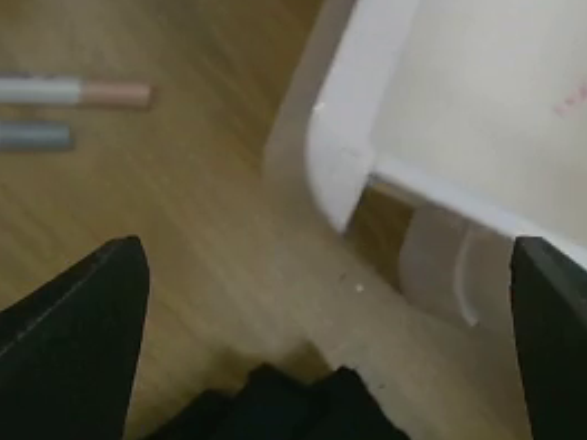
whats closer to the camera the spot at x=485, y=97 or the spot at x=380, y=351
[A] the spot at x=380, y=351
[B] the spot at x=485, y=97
[B] the spot at x=485, y=97
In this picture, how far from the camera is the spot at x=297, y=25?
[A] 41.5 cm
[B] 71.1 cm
[A] 41.5 cm
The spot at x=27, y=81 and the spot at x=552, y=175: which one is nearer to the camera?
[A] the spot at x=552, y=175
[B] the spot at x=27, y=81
[A] the spot at x=552, y=175
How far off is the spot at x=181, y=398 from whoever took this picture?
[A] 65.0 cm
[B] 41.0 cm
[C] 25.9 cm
[B] 41.0 cm
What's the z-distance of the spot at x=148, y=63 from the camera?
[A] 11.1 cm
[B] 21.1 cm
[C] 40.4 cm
[C] 40.4 cm
